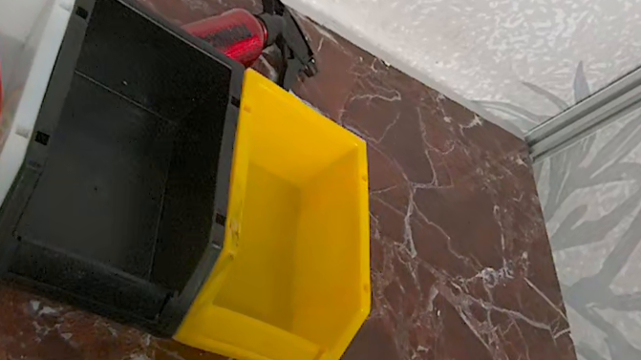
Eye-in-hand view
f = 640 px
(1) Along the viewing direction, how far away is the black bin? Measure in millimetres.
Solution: about 428 mm
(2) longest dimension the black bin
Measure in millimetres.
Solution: about 183 mm
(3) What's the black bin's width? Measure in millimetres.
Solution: about 118 mm
